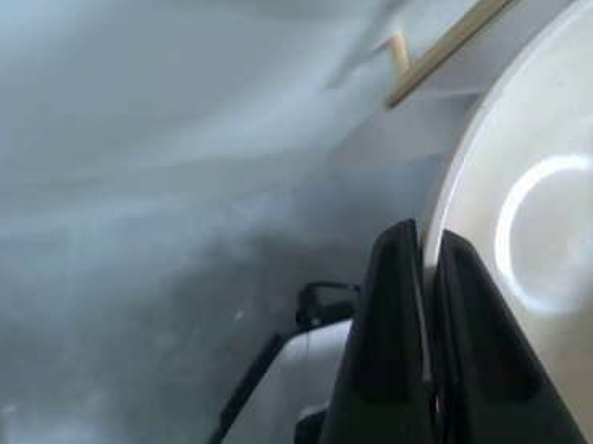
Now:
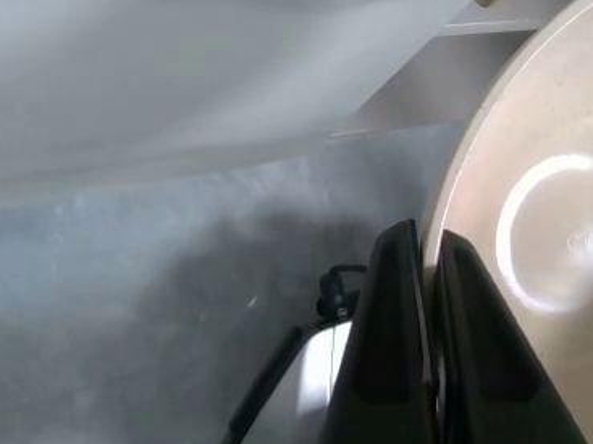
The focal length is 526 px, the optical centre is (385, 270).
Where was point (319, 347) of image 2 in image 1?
[295, 351]
